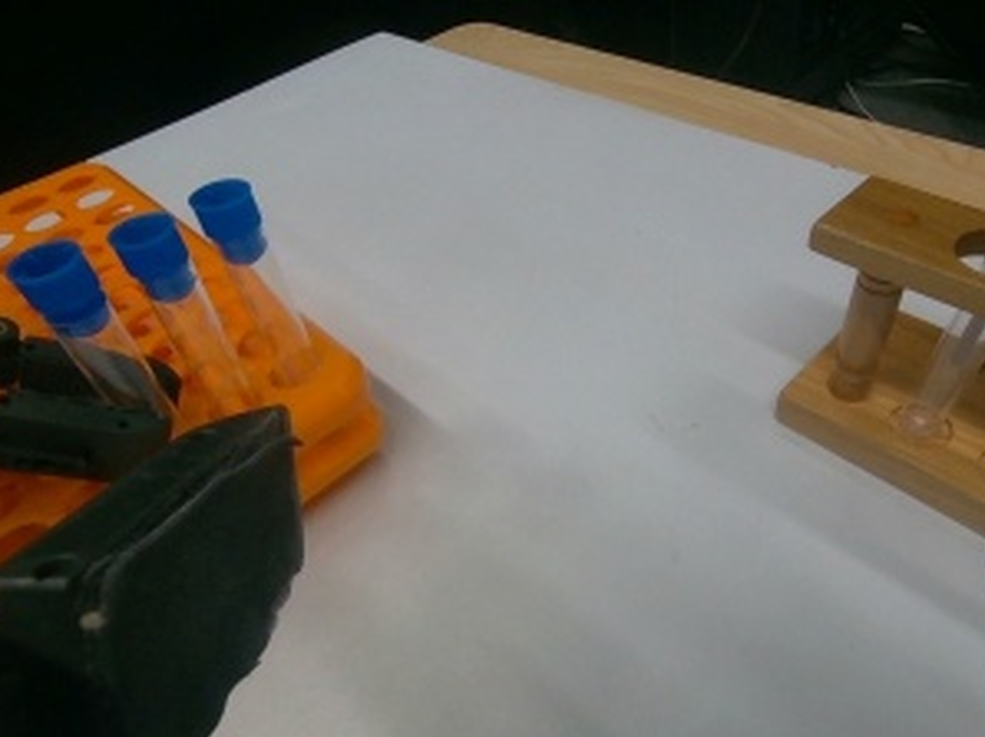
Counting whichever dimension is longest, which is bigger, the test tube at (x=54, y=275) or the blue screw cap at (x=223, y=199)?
test tube
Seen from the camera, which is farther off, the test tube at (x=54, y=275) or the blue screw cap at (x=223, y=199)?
blue screw cap
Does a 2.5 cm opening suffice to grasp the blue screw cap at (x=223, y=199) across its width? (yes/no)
Yes.
